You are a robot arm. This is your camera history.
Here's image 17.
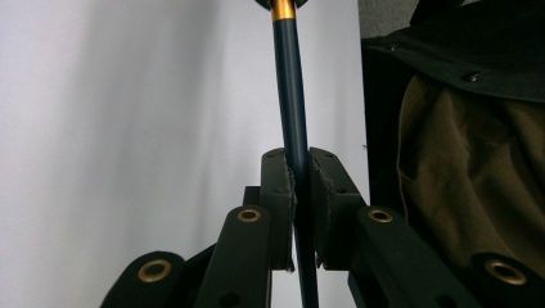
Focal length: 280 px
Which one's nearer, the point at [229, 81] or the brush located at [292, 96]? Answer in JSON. {"answer": "brush located at [292, 96]"}
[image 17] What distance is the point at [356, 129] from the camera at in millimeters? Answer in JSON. {"answer_mm": 198}
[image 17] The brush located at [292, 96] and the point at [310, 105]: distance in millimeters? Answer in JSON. {"answer_mm": 114}
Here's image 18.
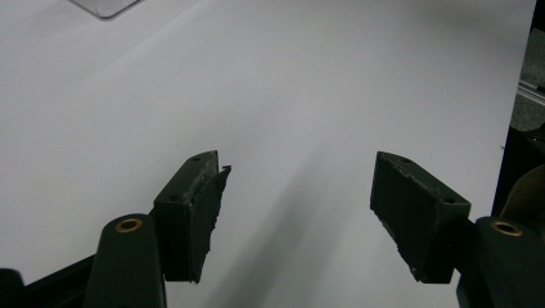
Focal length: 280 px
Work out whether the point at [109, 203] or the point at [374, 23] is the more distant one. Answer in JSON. {"answer": "point at [374, 23]"}
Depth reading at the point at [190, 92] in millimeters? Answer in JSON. {"answer_mm": 200}
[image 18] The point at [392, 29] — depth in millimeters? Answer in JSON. {"answer_mm": 255}
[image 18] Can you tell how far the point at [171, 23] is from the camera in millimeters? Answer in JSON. {"answer_mm": 232}
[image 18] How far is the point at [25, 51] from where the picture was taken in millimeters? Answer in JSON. {"answer_mm": 205}
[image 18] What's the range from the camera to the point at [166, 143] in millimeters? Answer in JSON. {"answer_mm": 179}
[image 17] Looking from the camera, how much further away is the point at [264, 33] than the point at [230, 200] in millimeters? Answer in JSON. {"answer_mm": 33}
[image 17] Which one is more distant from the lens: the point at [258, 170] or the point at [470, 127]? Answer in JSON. {"answer": "point at [470, 127]"}
